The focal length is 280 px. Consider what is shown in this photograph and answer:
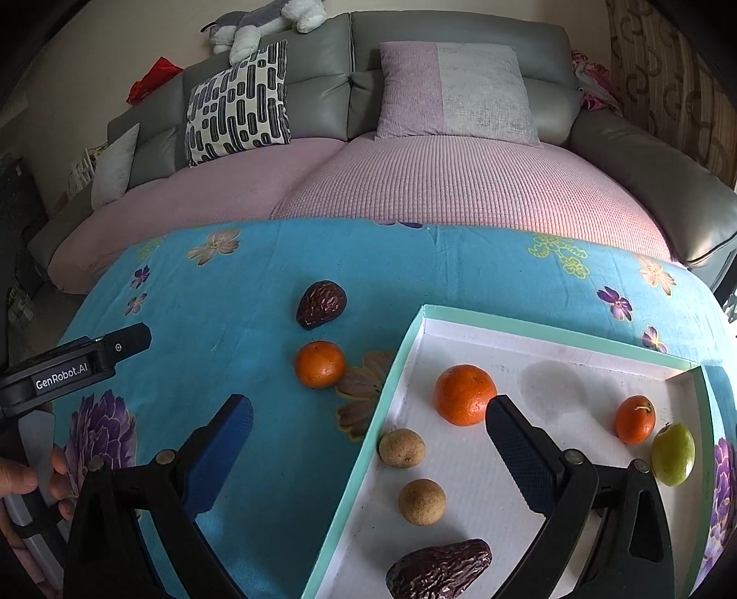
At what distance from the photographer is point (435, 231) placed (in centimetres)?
30.3

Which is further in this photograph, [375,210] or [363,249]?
[375,210]

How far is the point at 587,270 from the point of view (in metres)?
0.238

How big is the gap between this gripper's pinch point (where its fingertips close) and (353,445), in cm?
6.2

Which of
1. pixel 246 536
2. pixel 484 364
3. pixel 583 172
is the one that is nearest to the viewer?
pixel 246 536

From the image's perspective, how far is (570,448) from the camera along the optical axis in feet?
0.451

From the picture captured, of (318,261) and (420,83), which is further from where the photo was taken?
(420,83)

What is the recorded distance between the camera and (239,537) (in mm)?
126

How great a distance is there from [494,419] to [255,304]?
0.762ft

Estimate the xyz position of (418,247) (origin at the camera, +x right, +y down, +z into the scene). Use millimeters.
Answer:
(54, -72, 283)

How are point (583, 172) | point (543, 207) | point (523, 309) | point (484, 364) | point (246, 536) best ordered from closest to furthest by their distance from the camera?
point (246, 536) < point (484, 364) < point (523, 309) < point (543, 207) < point (583, 172)

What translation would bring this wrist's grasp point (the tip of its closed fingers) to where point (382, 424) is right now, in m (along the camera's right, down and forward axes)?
(0.008, 0.026, 0.026)

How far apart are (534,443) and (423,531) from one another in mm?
101

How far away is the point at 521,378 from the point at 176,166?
4.571 feet

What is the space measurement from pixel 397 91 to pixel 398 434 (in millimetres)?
728

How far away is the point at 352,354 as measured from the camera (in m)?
0.214

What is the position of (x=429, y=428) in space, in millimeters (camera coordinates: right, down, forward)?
(40, 71, 166)

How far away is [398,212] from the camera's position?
362 mm

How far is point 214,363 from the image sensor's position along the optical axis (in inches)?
8.63

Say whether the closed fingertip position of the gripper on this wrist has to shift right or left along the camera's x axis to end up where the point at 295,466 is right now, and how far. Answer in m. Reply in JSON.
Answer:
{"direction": "left", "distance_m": 0.048}

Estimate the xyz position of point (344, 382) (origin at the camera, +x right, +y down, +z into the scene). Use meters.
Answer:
(-0.016, 0.047, 0.200)

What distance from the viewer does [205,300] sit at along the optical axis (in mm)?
272

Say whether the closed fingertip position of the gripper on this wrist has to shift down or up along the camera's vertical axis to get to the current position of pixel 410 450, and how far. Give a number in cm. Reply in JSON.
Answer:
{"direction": "down", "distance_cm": 3.7}

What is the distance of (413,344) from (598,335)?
173 millimetres

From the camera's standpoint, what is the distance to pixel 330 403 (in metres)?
0.189

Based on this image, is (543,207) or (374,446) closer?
(374,446)

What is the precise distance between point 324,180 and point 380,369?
0.370 metres
